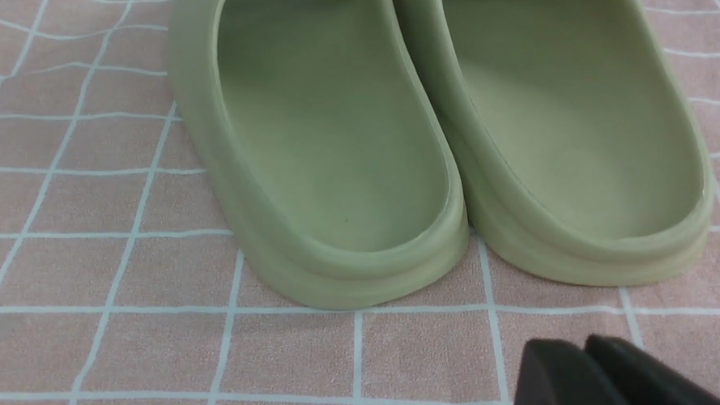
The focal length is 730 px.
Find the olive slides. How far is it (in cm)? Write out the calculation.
Position in the image: (441, 101)
Opposite edges: (186, 126), (675, 82)
Size in pixels = √((675 - 186)² + (126 - 82)²) = 491 px
Real size ≈ 20.4 cm
Depth = focal length · real size / size in pixels = 730 · 20.4 / 491 = 30.3 cm
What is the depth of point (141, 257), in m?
0.303
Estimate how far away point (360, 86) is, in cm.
33.0
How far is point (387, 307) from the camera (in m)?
0.274
